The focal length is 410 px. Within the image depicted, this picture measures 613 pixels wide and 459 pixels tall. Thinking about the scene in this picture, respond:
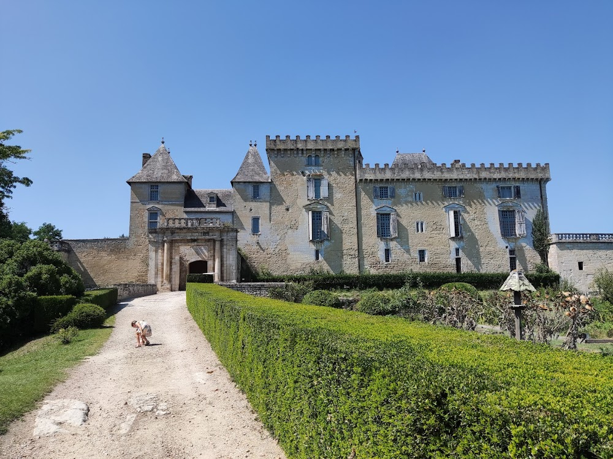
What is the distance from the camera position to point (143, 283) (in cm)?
3200

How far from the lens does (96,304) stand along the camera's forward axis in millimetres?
17812

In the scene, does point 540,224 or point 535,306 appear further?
point 540,224

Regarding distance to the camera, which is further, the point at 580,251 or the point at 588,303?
the point at 580,251

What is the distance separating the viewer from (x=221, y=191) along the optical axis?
3859cm

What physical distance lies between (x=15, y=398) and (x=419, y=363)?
7932 mm

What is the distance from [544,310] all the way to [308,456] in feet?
37.3

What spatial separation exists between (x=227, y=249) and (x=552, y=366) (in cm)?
2889

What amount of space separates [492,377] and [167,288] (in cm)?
3039

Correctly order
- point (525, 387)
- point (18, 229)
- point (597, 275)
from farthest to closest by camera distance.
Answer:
point (18, 229) > point (597, 275) > point (525, 387)

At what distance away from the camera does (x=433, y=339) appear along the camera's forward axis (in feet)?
15.6

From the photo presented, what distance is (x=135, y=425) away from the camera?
7086mm

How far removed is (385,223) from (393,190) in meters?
3.19

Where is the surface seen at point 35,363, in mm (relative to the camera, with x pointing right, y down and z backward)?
(-7280, 3611, -11086)

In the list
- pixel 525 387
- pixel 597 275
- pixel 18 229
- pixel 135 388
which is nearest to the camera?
pixel 525 387

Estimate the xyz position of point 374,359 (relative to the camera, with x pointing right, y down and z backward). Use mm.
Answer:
(619, 1191, -3777)

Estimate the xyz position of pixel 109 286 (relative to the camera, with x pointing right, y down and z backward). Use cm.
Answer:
(-1228, 357, -2573)

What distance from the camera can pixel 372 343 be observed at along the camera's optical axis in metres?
4.44

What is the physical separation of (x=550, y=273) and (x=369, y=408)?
37058 mm

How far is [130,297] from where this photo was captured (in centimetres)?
2697

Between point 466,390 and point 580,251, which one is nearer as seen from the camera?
point 466,390

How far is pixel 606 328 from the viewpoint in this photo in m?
17.0

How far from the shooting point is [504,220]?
37312 mm
